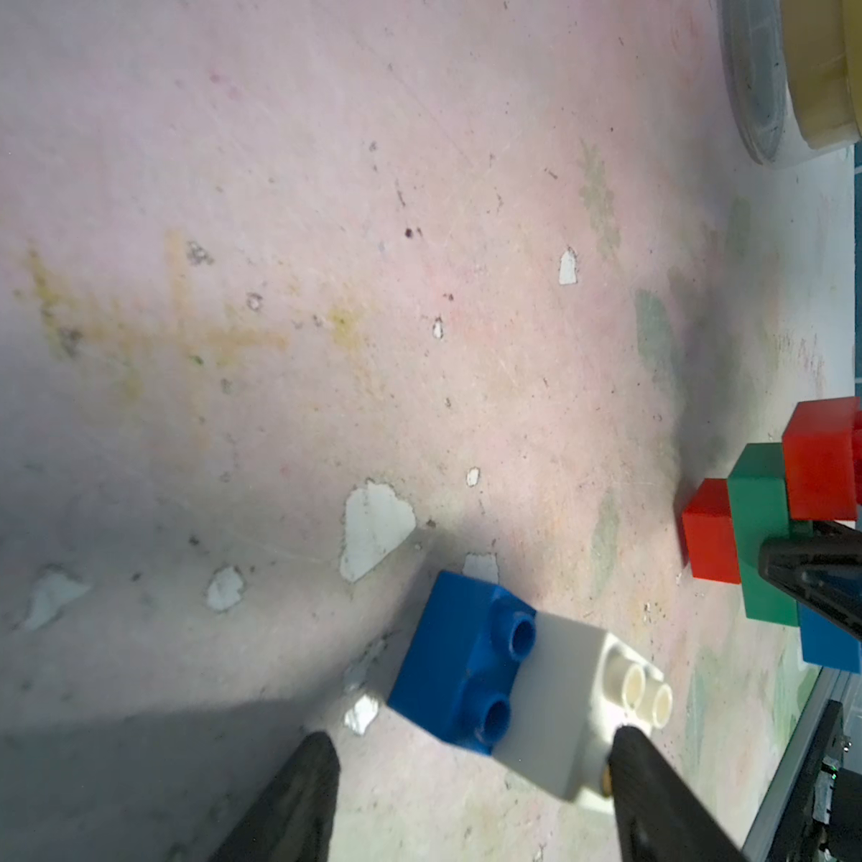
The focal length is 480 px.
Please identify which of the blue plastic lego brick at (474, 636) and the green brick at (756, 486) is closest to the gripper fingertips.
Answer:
The blue plastic lego brick
